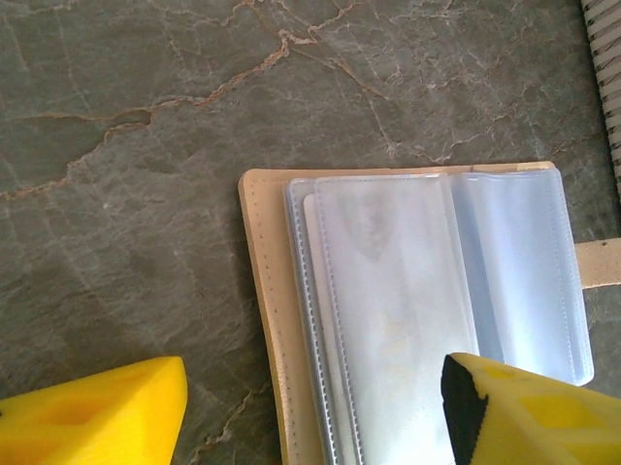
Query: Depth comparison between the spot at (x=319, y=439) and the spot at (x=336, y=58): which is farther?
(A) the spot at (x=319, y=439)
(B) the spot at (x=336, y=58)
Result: (B) the spot at (x=336, y=58)
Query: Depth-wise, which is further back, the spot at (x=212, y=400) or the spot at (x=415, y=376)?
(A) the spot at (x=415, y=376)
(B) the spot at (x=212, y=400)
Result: (A) the spot at (x=415, y=376)
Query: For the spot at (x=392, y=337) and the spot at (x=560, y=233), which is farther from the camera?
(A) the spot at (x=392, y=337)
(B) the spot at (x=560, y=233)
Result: (B) the spot at (x=560, y=233)
